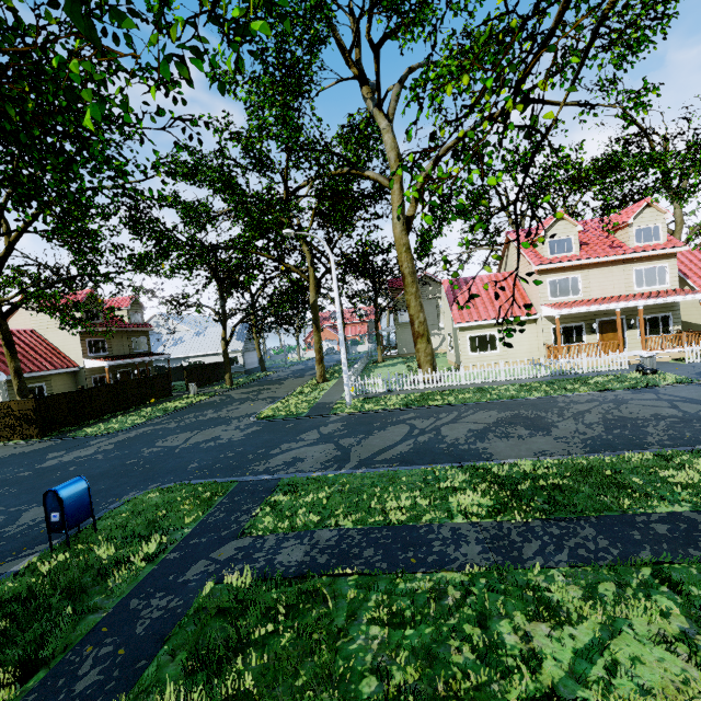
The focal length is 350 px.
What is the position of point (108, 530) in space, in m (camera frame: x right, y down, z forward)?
(-5.09, 3.80, 7.38)

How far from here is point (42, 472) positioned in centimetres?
1258

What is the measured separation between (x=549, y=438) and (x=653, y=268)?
61.0ft

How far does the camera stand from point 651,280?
21500mm

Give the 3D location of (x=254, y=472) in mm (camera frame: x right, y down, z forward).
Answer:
(-2786, 3550, 10188)

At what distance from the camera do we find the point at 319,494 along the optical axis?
8.04 m

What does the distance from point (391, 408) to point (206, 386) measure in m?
24.9

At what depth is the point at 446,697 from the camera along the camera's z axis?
10.8 ft

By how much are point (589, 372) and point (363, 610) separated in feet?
63.0

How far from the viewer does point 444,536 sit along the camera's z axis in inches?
232

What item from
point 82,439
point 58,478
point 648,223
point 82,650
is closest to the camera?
point 82,650

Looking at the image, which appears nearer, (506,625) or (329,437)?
(506,625)

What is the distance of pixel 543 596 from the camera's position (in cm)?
425

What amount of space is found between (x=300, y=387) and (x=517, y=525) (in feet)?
72.9

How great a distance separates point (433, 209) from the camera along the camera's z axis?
26.2 m

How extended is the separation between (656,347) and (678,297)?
2.95 metres

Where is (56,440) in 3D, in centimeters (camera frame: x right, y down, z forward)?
(-1492, 458, 1778)

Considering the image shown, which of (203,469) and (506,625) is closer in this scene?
(506,625)

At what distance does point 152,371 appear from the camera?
35219 mm

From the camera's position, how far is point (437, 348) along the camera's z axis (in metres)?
41.2

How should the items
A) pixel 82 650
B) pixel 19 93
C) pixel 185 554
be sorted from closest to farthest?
pixel 19 93 → pixel 82 650 → pixel 185 554

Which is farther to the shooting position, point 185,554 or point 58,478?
point 58,478

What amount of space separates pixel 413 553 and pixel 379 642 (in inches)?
65.3
